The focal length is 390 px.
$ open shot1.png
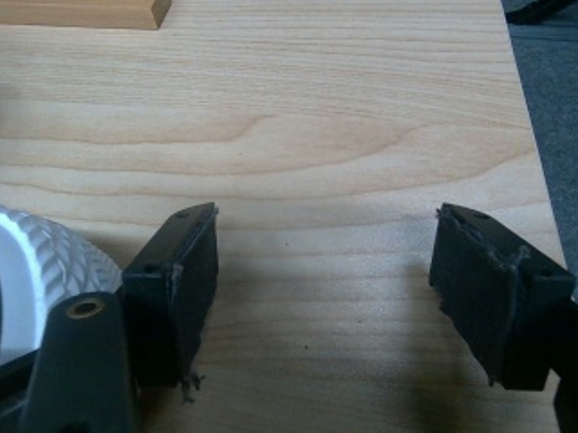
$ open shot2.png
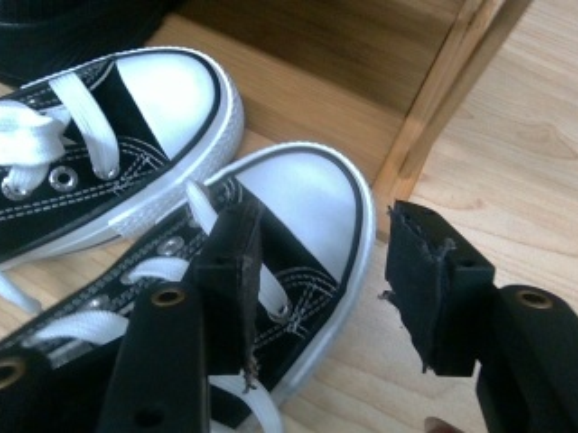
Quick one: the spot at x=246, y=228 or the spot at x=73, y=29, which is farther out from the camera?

The spot at x=73, y=29

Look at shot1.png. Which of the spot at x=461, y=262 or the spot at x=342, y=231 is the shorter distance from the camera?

The spot at x=461, y=262

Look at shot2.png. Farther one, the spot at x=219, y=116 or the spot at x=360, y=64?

The spot at x=360, y=64

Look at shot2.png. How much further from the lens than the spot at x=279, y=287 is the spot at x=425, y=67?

11.7 centimeters

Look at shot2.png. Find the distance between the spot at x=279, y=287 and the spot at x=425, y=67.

19.1 centimeters

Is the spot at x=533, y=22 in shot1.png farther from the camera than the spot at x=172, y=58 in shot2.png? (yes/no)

Yes

